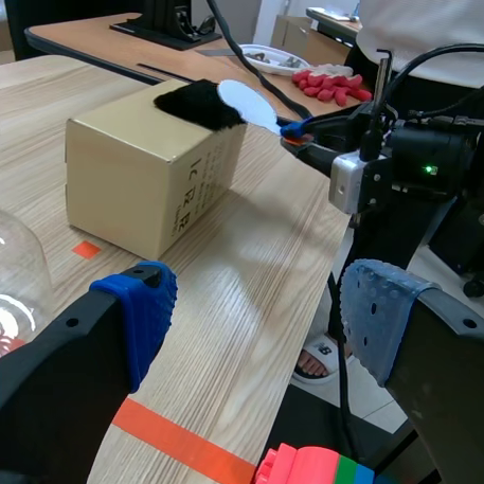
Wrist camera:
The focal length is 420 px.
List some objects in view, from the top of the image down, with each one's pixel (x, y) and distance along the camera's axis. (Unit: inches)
- black monitor stand: [165, 22], 36.8 in
- beige cardboard box: [289, 34], 85.5 in
- white bowl: [275, 56], 37.9 in
- red glove: [325, 87], 33.5 in
- beige cardboard box: [139, 175], 13.0 in
- white slide sandal: [323, 348], 47.7 in

